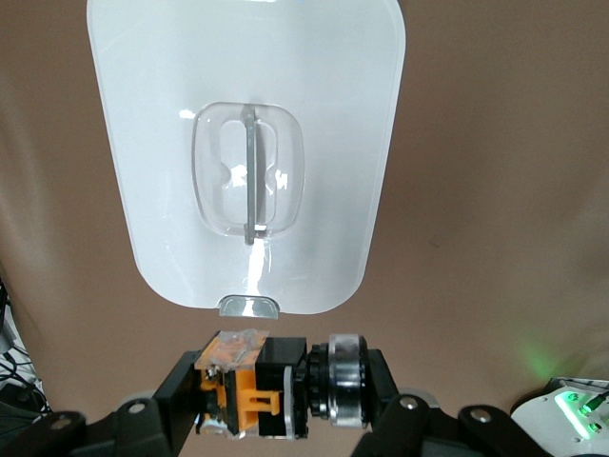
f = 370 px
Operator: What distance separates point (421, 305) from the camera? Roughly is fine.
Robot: 61 centimetres
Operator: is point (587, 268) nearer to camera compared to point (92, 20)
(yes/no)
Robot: no
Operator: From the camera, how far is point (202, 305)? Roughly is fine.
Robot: 40 centimetres
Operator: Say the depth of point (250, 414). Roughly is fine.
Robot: 13 centimetres
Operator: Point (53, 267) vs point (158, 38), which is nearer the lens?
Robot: point (158, 38)
